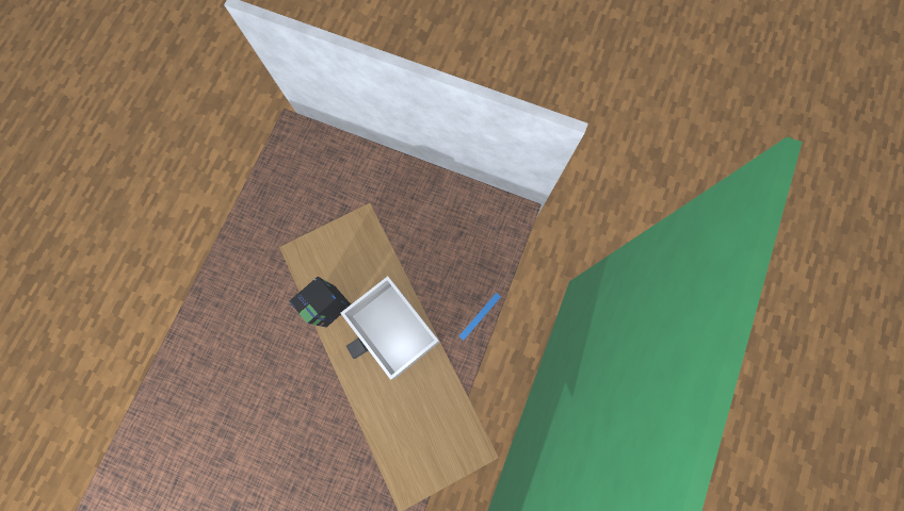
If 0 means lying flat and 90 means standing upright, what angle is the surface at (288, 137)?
0°
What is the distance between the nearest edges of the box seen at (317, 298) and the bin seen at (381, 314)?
1.5 cm
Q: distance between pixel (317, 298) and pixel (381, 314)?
17.7 cm
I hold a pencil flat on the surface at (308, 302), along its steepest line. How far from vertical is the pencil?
90°
